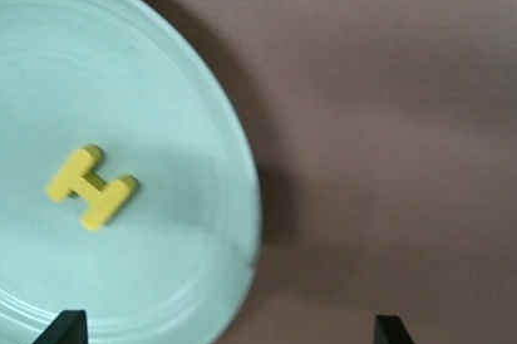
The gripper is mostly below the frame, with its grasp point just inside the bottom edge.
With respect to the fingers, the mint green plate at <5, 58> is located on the left.
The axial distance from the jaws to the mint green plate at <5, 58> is 6 centimeters.
